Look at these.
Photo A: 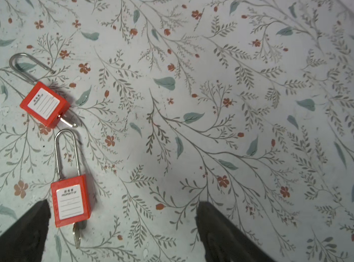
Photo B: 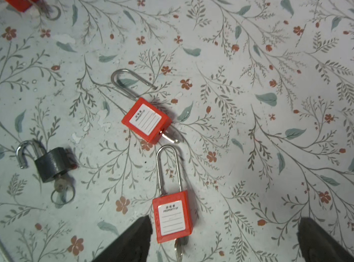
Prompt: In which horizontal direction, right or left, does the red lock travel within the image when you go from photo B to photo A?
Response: Left

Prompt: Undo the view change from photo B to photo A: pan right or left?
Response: Left

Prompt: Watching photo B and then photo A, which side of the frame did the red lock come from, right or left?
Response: Right

